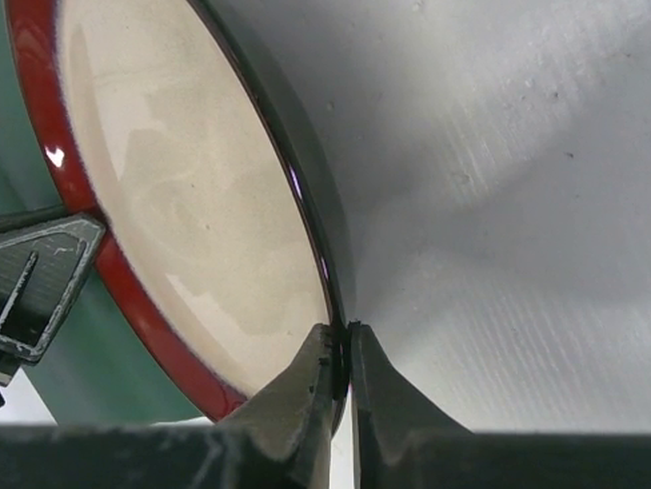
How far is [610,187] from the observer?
128 millimetres

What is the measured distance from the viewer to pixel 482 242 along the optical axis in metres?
0.16

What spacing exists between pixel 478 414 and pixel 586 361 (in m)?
0.05

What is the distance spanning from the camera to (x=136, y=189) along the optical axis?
0.23 meters

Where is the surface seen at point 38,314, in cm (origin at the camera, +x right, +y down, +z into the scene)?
(-15.1, 3.7, 27.5)

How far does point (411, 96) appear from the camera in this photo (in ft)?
0.50

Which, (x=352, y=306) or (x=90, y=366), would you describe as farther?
(x=90, y=366)

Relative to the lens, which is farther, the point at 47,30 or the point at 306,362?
the point at 47,30

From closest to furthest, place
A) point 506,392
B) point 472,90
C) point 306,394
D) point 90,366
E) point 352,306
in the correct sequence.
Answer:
point 306,394 < point 472,90 < point 506,392 < point 352,306 < point 90,366

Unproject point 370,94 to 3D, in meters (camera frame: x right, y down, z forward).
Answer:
(0.014, -0.046, 0.161)

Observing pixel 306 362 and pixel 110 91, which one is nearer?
pixel 306 362

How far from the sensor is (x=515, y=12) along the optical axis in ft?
0.42

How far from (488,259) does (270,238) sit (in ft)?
0.24

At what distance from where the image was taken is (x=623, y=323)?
0.14 m

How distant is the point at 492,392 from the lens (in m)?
0.17

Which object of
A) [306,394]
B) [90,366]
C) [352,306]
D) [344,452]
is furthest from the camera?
[90,366]

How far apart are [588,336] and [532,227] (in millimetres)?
36

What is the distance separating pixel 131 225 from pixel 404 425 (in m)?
0.21

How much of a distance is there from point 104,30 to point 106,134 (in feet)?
0.16

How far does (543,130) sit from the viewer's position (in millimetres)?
133

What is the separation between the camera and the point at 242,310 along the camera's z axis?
0.21 meters

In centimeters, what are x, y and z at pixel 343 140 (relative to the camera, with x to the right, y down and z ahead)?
(0.6, -3.4, 17.4)

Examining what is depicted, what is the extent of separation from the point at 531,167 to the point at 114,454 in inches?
5.16
